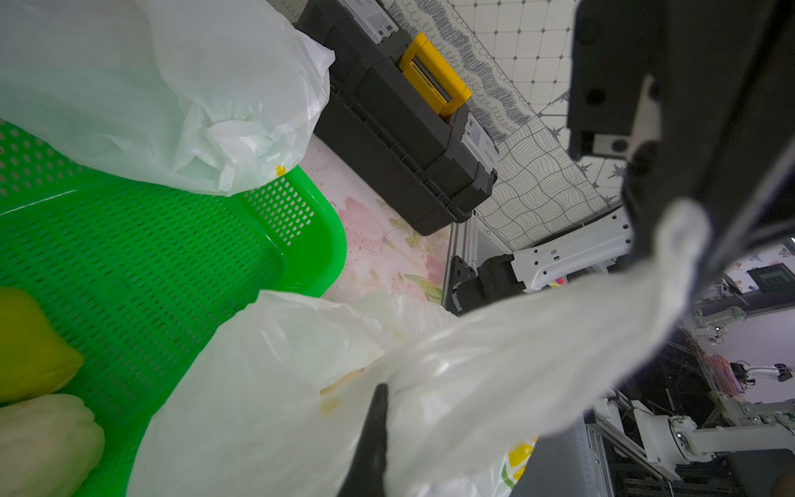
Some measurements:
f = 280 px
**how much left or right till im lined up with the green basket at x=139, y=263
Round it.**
left 25 cm

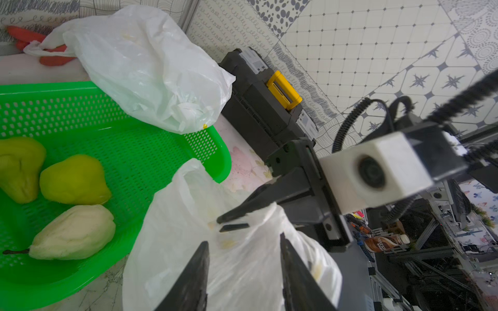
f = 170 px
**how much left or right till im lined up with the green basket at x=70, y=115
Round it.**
left 31 cm

